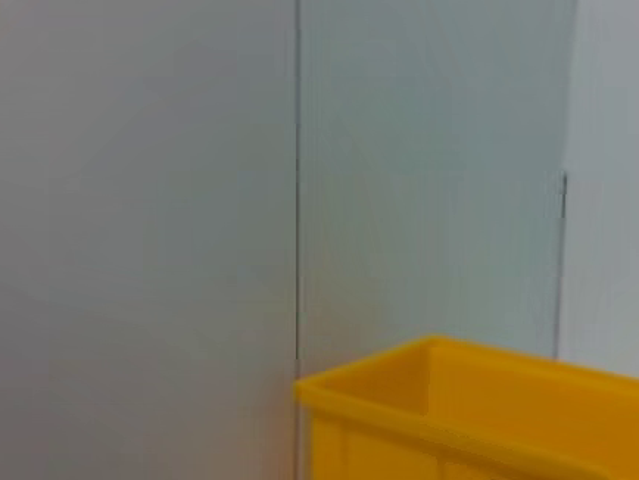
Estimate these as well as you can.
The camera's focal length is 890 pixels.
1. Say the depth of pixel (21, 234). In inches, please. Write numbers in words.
Fifteen inches
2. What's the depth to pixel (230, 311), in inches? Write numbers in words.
Nineteen inches
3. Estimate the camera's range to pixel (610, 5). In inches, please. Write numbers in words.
Thirty-one inches
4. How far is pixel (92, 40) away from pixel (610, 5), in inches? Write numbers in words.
Twenty-one inches
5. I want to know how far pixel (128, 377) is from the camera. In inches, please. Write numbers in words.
Seventeen inches
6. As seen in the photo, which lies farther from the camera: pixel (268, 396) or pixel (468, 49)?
Pixel (468, 49)
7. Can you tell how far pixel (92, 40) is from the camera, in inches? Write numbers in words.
Sixteen inches
